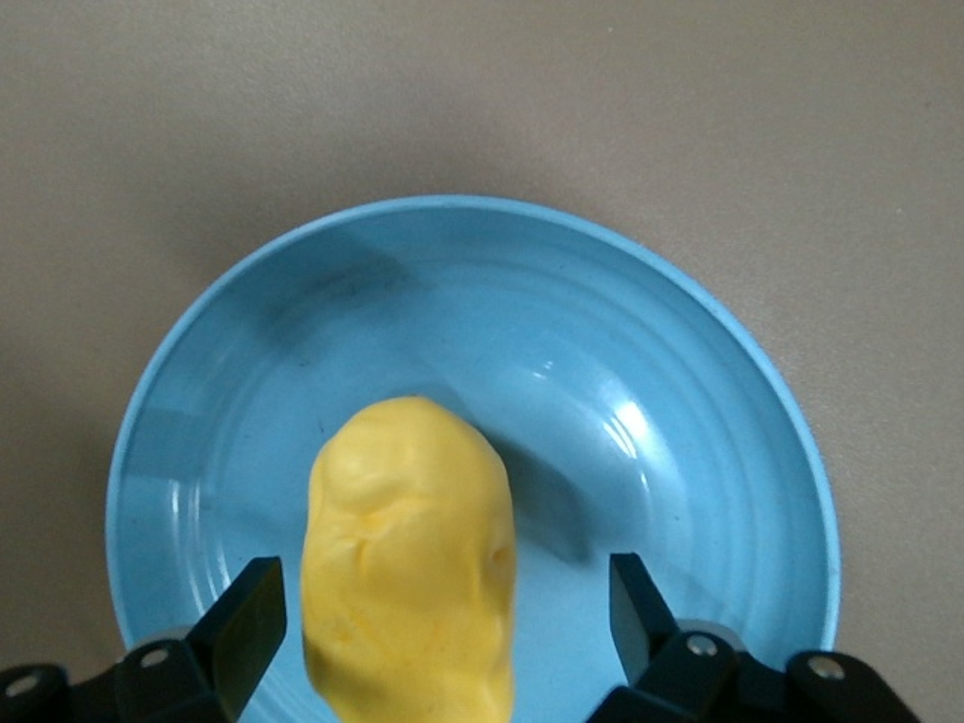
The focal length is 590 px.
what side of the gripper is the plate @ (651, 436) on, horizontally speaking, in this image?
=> right
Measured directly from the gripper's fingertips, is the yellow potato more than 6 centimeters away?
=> no
